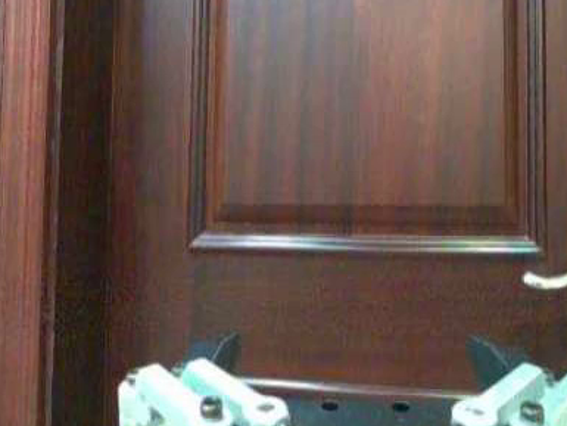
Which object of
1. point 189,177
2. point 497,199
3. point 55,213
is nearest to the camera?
point 497,199

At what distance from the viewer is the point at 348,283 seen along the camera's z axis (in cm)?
60.7

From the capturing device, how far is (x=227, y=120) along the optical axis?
0.653 m

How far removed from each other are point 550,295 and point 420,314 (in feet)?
0.500

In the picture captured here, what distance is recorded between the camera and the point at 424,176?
0.584m

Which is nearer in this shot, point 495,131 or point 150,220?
point 495,131

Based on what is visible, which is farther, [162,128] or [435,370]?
[162,128]

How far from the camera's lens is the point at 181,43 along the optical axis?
67.1 cm

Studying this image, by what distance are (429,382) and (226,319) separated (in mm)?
266

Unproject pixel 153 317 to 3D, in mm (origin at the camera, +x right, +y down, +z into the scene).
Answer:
(-173, 105, 674)

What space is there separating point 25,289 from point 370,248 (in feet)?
1.343

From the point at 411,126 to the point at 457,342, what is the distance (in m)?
0.207

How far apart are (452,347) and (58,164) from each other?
19.77 inches

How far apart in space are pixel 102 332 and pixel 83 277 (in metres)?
0.068

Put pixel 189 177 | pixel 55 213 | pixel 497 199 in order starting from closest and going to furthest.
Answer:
pixel 497 199
pixel 55 213
pixel 189 177

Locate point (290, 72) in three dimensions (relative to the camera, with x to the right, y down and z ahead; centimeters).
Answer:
(1.1, -13.8, 63.2)

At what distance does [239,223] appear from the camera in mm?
646

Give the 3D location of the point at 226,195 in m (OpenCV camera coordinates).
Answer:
(-0.075, -0.018, 0.651)

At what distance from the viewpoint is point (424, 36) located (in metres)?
0.587

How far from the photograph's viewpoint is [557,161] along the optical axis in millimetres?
542

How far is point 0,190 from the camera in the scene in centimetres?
60.4

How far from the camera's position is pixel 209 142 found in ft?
2.160
